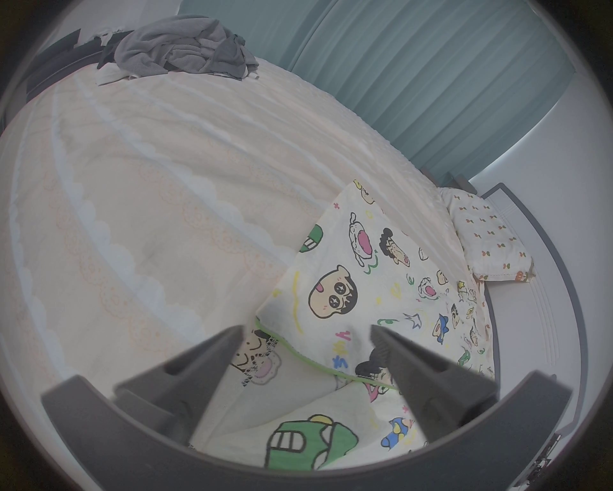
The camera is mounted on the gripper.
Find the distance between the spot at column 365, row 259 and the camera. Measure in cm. 16.6 centimeters
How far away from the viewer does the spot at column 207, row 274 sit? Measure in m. 0.094 meters
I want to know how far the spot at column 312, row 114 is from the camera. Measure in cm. 34.2 centimeters
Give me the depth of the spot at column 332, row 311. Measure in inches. 4.8 inches
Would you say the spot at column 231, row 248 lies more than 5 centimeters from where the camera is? Yep
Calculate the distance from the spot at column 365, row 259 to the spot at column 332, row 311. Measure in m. 0.071 meters
